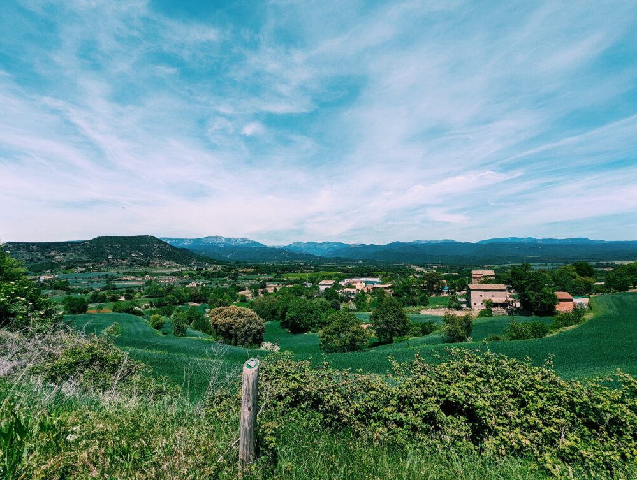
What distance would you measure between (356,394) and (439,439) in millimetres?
1957

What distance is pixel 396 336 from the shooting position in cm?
4185

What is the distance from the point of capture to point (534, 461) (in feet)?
16.6

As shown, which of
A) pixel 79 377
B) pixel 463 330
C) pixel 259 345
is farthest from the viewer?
pixel 259 345

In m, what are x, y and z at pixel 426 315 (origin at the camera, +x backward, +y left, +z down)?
(-56.65, -22.62, 15.98)

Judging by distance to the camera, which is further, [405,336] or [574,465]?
[405,336]

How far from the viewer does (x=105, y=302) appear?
6917 cm

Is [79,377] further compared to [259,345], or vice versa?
[259,345]

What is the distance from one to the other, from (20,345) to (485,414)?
14.2m

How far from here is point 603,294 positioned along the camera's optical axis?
5607 cm

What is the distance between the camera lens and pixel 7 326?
44.7ft

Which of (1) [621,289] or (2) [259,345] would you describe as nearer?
(2) [259,345]

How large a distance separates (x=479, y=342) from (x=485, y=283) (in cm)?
4340

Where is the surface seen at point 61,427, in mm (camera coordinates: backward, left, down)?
(-3306, 3100, 2279)

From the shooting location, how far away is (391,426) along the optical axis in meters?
5.94

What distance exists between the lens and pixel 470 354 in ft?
25.5

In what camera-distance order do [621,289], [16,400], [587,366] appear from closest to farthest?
[16,400], [587,366], [621,289]

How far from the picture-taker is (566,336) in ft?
92.6

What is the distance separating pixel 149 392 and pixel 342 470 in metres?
9.12

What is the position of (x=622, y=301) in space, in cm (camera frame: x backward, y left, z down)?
(-4161, -4710, 965)

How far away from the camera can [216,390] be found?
7980 millimetres

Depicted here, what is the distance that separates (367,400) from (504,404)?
3.02 m

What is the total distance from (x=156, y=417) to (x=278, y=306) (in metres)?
58.7
